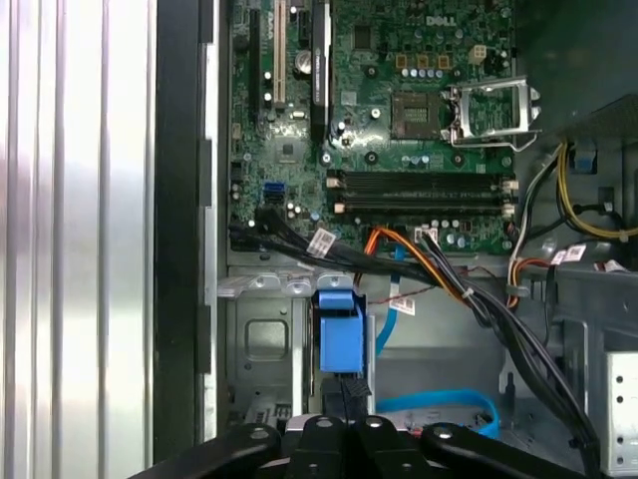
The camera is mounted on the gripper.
> The disk @ (338, 333) and the spot at pixel (332, 462): distance? Report lengths in cm.
around 9.7 centimeters
> By what amount is the spot at pixel (140, 164) deeper than the disk @ (338, 333)? Report lengths in cm.
around 15.4 centimeters
> How much is the distance from the spot at pixel (634, 146) to the spot at pixel (347, 169)? Report lengths in cm.
around 25.7 centimeters
> How far into the scene is the spot at pixel (538, 303), counting from the camera? Report lengths in cm.
around 29.5 centimeters
> For this image, determine the depth of the spot at pixel (332, 462). Report lengths in cm.
around 9.7 centimeters
